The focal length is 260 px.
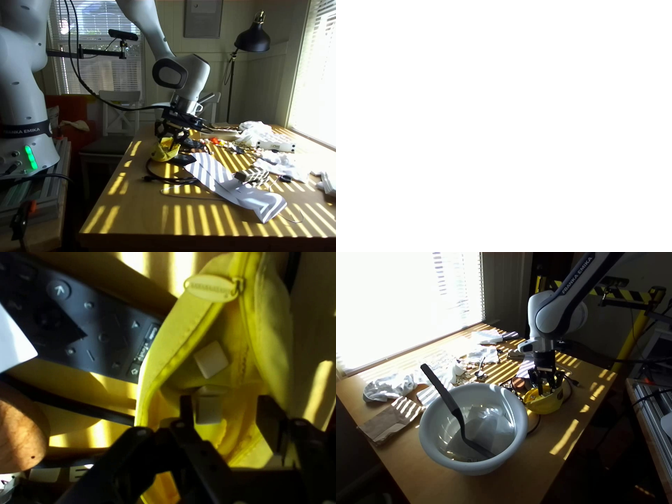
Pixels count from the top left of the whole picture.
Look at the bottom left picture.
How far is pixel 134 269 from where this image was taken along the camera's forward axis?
14.7 cm

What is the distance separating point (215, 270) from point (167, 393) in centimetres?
7.8

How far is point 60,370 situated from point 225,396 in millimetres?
106

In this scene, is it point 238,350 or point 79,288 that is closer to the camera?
point 79,288

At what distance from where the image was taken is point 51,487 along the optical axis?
0.636 ft

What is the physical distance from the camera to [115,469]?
0.094m

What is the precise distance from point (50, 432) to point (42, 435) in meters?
0.027

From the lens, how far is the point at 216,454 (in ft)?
0.308

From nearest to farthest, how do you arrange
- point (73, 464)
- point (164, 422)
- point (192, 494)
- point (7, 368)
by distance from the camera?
point (192, 494), point (7, 368), point (164, 422), point (73, 464)

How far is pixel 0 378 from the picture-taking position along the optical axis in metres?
0.147

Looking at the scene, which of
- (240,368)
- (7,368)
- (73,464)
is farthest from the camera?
(73,464)

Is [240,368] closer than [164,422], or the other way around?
[164,422]

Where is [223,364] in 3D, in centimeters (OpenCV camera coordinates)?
(3.5, -0.8, 15.9)

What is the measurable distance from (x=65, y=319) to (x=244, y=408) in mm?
122

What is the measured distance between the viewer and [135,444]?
0.109 metres

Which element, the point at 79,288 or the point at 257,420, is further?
the point at 257,420

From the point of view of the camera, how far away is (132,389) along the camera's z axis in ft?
0.592

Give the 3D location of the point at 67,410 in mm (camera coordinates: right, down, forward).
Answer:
(-66, 22, 173)

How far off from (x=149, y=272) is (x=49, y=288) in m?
0.058

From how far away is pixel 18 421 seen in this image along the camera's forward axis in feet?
0.467

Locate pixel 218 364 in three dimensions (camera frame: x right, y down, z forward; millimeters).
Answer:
(32, -9, 159)

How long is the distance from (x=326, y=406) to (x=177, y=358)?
0.211m

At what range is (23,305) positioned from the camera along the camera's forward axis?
11.5cm
